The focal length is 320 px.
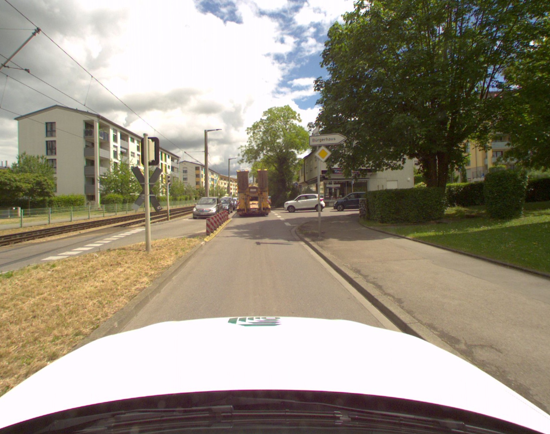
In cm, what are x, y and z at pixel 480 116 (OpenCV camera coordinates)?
(756, -375, 1235)

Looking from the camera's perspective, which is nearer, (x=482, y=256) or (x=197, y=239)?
(x=482, y=256)

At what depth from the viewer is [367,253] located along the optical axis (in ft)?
25.8

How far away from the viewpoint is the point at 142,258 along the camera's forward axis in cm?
722

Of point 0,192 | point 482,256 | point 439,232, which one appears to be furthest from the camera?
point 0,192

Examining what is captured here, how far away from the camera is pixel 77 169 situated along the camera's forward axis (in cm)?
4467

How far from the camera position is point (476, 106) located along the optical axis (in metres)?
12.7

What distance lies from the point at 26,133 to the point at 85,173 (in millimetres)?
10809

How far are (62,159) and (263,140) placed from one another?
30.9 m

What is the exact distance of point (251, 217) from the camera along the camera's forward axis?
24.2 m

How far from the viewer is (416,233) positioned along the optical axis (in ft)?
34.1

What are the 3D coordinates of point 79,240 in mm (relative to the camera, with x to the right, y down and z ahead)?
(-7313, 844, 11484)

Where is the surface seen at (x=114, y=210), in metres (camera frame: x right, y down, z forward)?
(-15.55, -0.69, 29.84)

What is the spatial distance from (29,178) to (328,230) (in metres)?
29.2

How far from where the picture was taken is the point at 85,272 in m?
6.00

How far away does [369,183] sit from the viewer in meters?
35.2

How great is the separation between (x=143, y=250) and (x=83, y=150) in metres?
45.2

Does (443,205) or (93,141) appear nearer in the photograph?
(443,205)

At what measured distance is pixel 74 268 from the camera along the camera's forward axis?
6.34m

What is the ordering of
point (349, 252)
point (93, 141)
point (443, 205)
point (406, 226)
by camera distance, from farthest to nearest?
point (93, 141) > point (443, 205) > point (406, 226) > point (349, 252)

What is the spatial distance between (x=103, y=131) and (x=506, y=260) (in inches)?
2078

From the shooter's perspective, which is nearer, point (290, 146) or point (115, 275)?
point (115, 275)

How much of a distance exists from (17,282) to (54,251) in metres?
3.92
